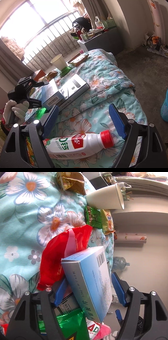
Input: What's the distance between the red wrapper near [54, 260] and the box near [89, 285]?
Output: 0.051 m
Input: What's the distance between the point at [102, 312] and the point at [135, 239]?
Output: 1.449 m
Input: What's the distance between the point at [125, 271] and the point at [122, 231]?
Output: 0.854 m
Input: What's the distance between the point at [70, 261] and the point at [78, 197]?
Output: 0.144 m
Input: Depth estimate for the point at [122, 231], please.
Output: 1.515 m
Input: Give the depth of the point at [110, 238] relative to the camera.
Output: 0.285 m
Input: The red wrapper near [54, 260] — depth?
Output: 0.090 m
